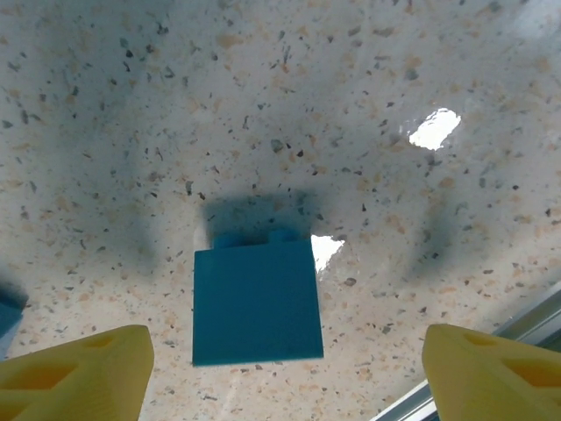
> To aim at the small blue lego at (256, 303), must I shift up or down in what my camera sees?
Up.
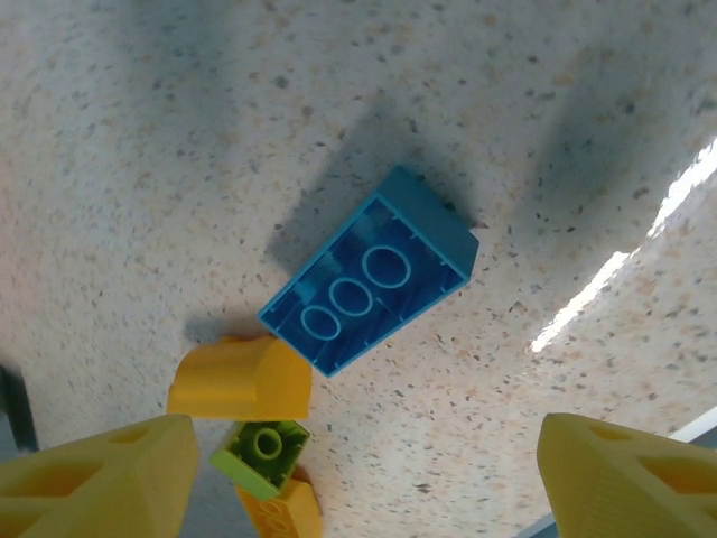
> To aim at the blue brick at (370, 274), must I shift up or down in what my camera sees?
Up.
